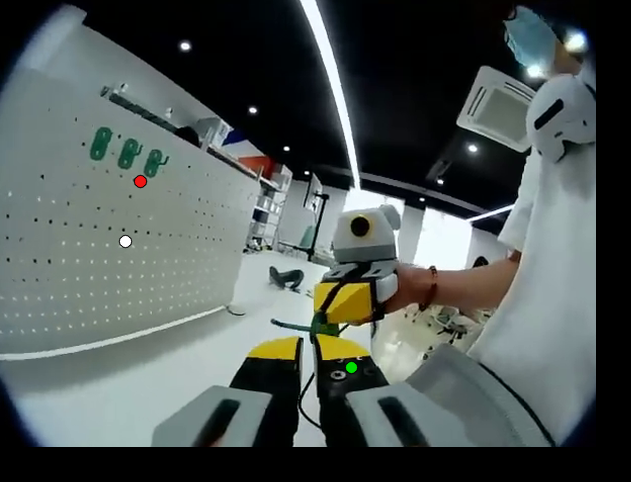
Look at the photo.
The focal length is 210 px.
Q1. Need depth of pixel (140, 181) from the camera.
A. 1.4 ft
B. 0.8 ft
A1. B

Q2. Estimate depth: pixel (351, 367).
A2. 0.2 ft

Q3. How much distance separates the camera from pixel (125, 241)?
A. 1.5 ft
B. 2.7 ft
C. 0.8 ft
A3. C

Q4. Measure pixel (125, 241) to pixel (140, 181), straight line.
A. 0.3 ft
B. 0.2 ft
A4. A

